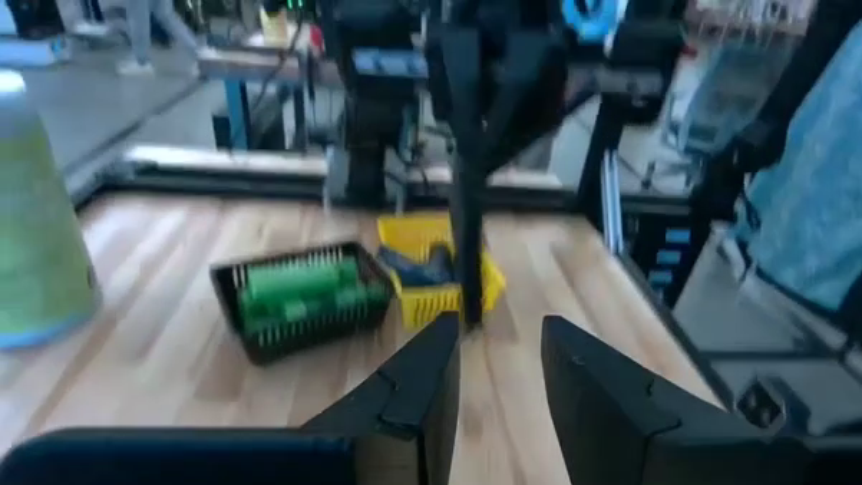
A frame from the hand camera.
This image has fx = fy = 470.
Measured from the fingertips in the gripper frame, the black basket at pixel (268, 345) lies 0.18 m to the left, 0.15 m down and 0.26 m forward.
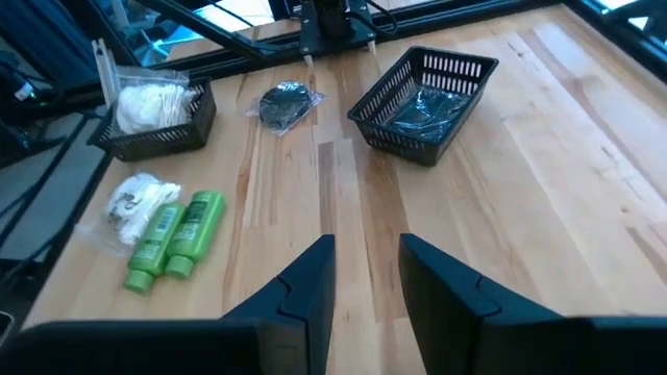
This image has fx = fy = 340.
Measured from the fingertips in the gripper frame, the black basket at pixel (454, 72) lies 0.13 m to the right, 0.04 m up and 0.35 m forward.
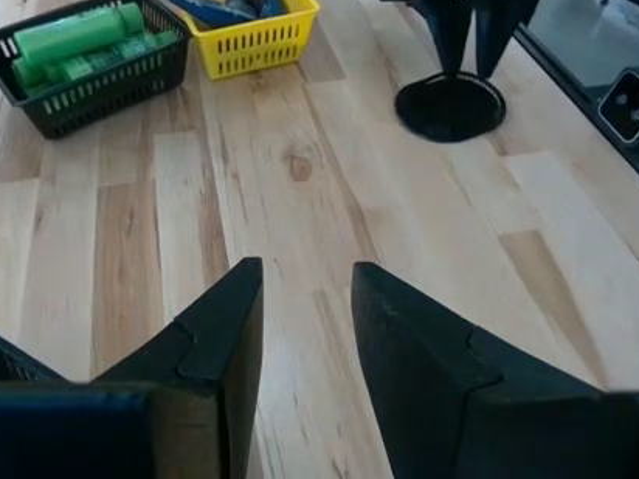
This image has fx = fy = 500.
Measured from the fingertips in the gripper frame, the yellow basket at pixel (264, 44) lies 0.01 m to the left, 0.04 m up and 0.36 m forward.
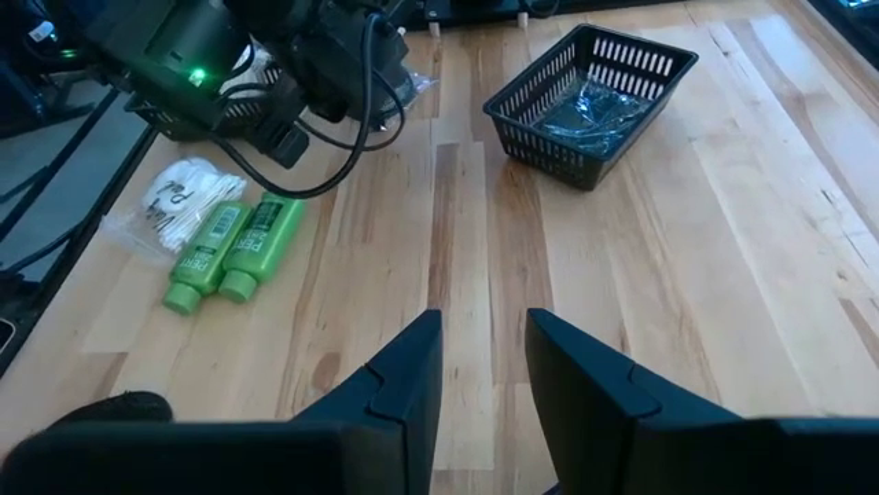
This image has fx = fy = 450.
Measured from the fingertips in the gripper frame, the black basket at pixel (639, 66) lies 0.16 m to the right, 0.07 m up and 0.34 m forward.
